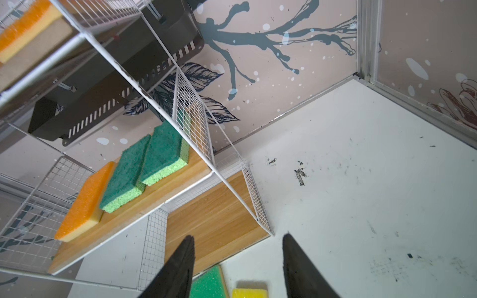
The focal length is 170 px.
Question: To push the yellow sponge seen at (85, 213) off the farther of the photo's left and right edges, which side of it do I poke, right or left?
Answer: left

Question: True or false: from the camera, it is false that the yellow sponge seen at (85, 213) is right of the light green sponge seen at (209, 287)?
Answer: true

